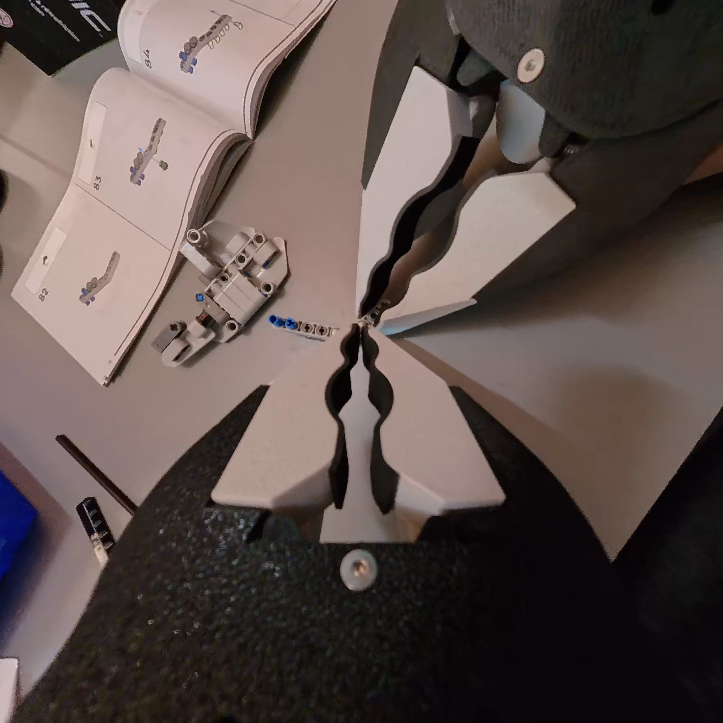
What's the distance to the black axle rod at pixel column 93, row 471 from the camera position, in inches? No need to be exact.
8 inches
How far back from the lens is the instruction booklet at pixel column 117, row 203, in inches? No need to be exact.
8 inches
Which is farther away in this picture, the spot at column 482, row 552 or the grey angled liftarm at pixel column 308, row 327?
the grey angled liftarm at pixel column 308, row 327
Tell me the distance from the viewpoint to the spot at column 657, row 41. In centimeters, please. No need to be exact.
6 centimeters
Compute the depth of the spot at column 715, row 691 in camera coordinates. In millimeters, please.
136 millimeters
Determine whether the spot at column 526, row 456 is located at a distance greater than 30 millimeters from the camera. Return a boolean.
true
